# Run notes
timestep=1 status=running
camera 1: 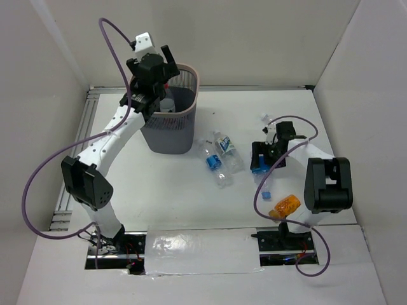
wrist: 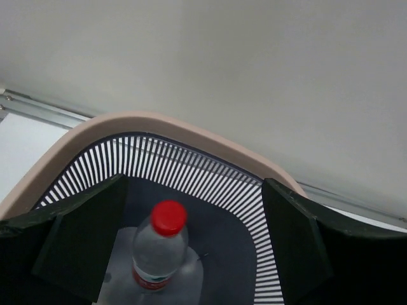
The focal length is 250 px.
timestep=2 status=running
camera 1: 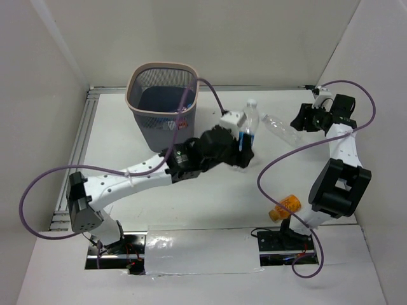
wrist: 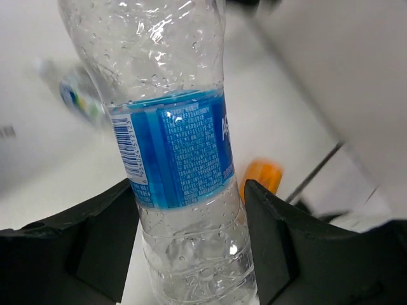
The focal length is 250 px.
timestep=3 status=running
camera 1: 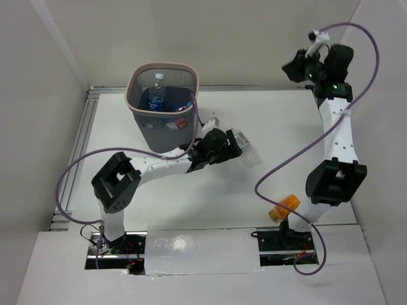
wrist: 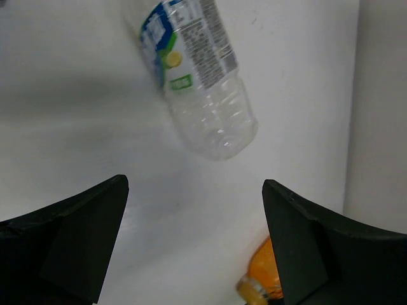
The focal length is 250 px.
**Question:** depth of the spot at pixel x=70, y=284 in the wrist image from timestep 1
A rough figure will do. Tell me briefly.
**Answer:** Close to 0.09 m.

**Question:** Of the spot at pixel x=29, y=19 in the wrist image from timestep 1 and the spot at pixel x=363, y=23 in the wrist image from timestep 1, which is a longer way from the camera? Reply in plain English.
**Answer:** The spot at pixel x=29, y=19 in the wrist image from timestep 1.

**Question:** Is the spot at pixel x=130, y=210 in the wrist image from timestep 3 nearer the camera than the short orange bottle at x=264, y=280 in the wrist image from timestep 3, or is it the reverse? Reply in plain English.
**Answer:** Looks like the spot at pixel x=130, y=210 in the wrist image from timestep 3.

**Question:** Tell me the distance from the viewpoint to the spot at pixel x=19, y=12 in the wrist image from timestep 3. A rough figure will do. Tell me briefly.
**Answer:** Close to 0.17 m.

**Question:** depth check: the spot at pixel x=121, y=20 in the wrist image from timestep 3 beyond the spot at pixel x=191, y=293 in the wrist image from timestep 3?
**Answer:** No

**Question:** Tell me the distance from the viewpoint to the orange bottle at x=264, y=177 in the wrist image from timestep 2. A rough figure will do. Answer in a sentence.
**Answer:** I'd say 0.44 m.

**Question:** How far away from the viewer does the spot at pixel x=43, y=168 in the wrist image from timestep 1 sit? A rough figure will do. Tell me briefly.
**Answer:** Roughly 0.19 m from the viewpoint.

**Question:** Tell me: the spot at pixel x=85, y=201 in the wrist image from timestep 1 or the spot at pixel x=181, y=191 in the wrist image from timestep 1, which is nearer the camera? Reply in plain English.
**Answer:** Closer: the spot at pixel x=85, y=201 in the wrist image from timestep 1

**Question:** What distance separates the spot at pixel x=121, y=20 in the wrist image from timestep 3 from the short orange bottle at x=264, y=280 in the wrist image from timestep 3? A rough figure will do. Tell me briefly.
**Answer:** 0.35 m

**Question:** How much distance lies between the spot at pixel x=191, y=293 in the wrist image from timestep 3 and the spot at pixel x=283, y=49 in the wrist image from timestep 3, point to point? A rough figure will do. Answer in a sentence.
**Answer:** It comes to 0.34 m.

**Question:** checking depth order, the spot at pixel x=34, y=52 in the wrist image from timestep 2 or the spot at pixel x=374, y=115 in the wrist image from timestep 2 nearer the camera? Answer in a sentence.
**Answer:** That would be the spot at pixel x=34, y=52 in the wrist image from timestep 2.

